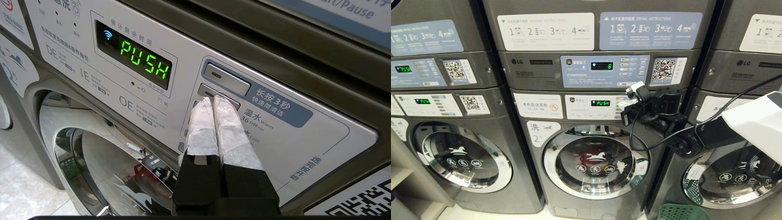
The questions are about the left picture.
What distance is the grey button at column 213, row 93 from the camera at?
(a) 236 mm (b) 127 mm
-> b
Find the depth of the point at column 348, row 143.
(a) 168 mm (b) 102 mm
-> b
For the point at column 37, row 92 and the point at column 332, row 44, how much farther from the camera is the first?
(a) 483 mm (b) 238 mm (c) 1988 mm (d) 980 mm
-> b
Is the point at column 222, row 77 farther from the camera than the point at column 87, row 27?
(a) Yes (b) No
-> b
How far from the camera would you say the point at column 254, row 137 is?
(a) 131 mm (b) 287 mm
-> a
